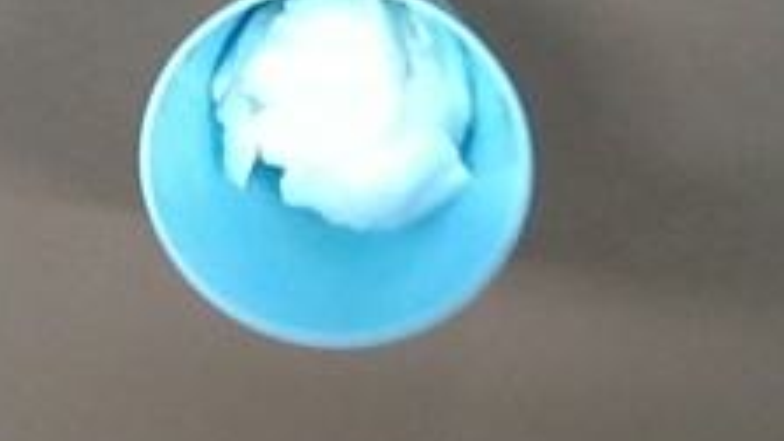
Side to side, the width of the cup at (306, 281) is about 84 mm.
